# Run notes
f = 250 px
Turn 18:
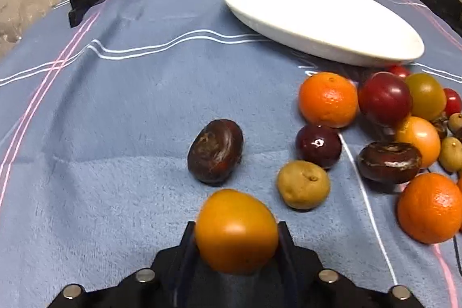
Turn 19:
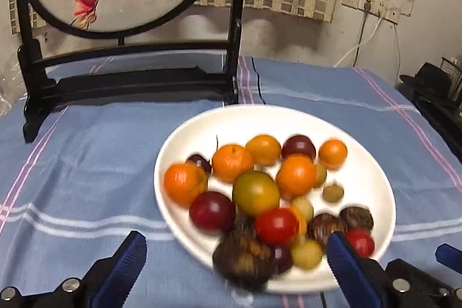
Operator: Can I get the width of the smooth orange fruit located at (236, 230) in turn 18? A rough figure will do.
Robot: Approximately 3 cm.
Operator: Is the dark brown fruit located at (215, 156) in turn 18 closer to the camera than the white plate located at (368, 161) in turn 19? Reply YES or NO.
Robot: YES.
